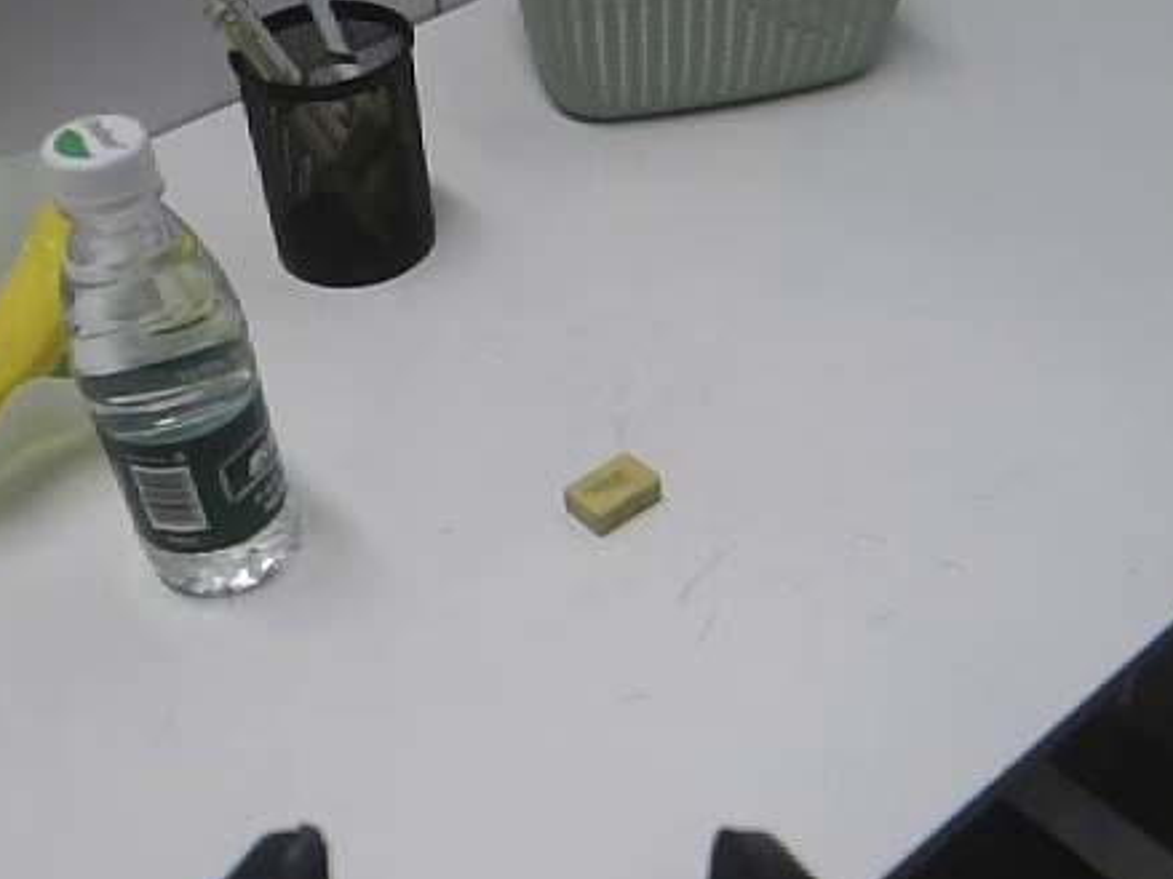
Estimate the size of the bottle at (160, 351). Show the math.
Physical size ~ 17.2 cm
Edge pixels: (67, 123), (256, 586)
Size in pixels = sqrt((256 - 67)**2 + (586 - 123)**2) = 500 px
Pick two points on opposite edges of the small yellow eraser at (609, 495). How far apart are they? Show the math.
Physical size ~ 3.4 cm
Edge pixels: (576, 517), (650, 470)
Size in pixels = sqrt((650 - 576)**2 + (517 - 470)**2) = 88 px
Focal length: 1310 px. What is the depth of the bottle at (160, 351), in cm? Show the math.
Distance from the camera = focal length * physical size / size in pixels = 1310 * 17.2 / 500 = 45.1 cm
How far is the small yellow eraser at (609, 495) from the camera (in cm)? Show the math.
Distance from the camera = focal length * physical size / size in pixels = 1310 * 3.4 / 88 = 50.6 cm
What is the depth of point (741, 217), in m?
0.630
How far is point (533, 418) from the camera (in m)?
0.543
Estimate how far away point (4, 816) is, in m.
0.429
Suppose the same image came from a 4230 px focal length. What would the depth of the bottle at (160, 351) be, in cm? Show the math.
Distance from the camera = focal length * physical size / size in pixels = 4230 * 17.2 / 500 = 145.5 cm
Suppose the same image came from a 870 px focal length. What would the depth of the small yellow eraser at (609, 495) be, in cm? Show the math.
Distance from the camera = focal length * physical size / size in pixels = 870 * 3.4 / 88 = 33.6 cm
